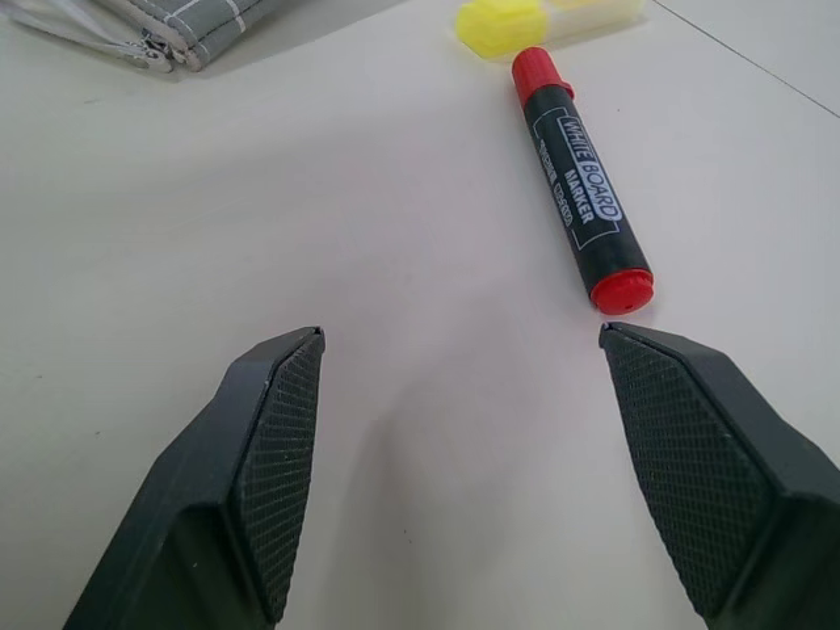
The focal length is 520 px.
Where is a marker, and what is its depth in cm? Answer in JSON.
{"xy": [613, 268], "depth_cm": 14.5}
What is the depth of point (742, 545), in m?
0.061
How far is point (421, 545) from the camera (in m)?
0.107
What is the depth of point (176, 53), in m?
0.189
